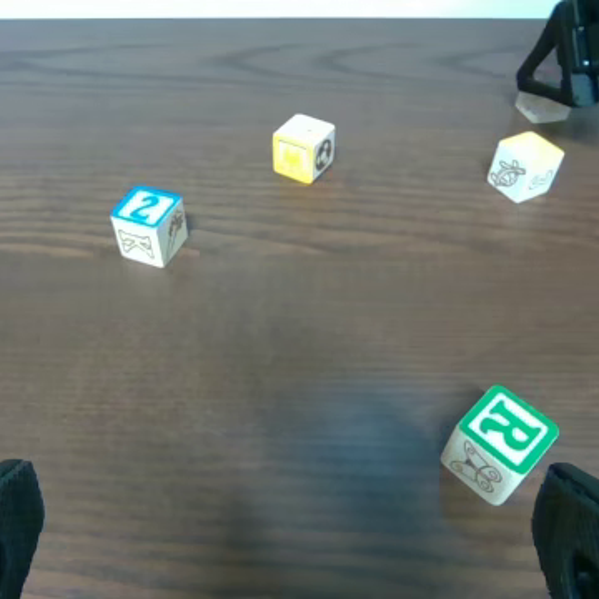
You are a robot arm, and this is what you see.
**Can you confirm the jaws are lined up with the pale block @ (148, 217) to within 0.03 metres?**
no

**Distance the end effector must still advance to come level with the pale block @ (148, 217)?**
approximately 20.5 centimetres

